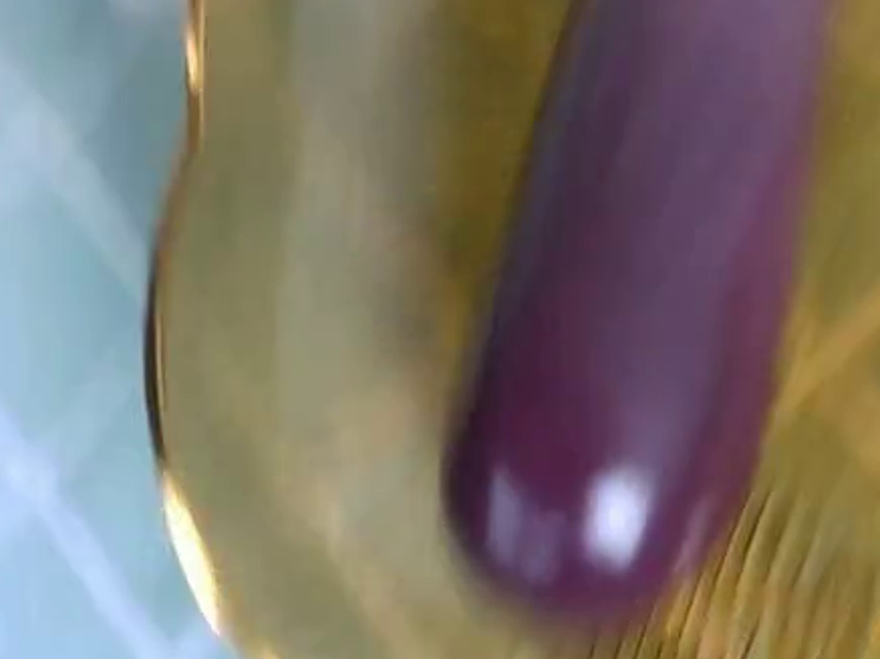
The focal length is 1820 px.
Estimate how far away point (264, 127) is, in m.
0.279
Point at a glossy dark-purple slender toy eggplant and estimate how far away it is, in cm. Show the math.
Position in the image: (607, 430)
Edges: (550, 82), (808, 153)
Size in pixels = sqrt((808 - 550)**2 + (153 - 82)**2) = 268 px
Actual size ~ 3.7 cm
Depth = focal length * actual size / size in pixels = 1820 * 3.7 / 268 = 25.1 cm
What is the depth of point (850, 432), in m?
0.268
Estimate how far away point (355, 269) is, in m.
0.282
